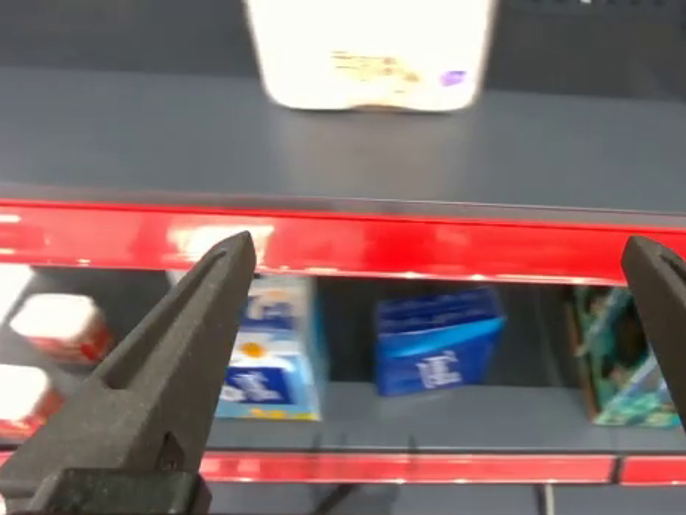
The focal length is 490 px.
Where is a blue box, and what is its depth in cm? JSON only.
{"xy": [438, 331], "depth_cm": 53.2}
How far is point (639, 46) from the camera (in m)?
0.398
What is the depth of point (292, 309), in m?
0.478
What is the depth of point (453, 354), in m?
0.577
